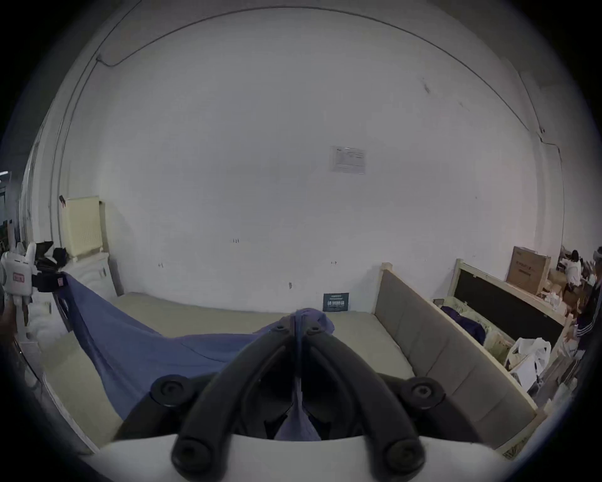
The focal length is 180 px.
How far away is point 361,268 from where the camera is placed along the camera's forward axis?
1114 millimetres

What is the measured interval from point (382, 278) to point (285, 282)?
2.040 feet

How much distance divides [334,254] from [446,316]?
0.724 m

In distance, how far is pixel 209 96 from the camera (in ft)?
2.748

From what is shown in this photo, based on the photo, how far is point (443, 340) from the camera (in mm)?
445

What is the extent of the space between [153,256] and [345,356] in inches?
58.29

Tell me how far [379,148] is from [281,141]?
0.615 metres

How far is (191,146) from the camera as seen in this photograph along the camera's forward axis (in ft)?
2.981

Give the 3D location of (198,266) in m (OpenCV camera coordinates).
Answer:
(-0.684, 0.171, 1.057)

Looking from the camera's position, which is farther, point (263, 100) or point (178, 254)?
point (178, 254)

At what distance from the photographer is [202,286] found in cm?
107.9

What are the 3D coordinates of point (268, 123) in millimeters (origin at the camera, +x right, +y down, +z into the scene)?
(-199, -713, 916)

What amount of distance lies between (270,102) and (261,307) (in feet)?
4.394

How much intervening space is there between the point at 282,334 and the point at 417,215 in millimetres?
1290

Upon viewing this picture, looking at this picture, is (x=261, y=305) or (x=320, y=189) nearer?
(x=320, y=189)

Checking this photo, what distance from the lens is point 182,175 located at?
94.4 centimetres

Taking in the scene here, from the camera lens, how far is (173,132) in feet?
2.856

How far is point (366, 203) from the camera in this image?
1.036m

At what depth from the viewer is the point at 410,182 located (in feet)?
3.325

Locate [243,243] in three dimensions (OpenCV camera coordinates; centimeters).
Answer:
(-35.1, 1.6, 104.8)
